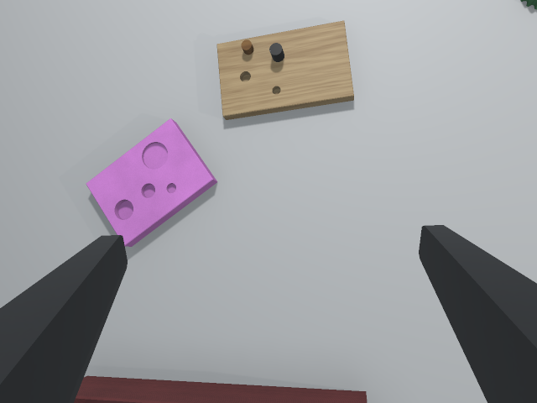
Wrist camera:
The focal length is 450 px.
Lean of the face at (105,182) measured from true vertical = 90°
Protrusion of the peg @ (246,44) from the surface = 1 cm
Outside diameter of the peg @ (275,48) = 1 cm
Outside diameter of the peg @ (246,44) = 1 cm
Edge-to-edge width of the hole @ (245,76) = 1 cm
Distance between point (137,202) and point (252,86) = 14 cm
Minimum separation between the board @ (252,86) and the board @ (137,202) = 4 cm
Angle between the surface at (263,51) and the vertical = 90°
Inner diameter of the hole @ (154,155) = 2 cm
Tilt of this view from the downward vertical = 13°
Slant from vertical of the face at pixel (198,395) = 0°
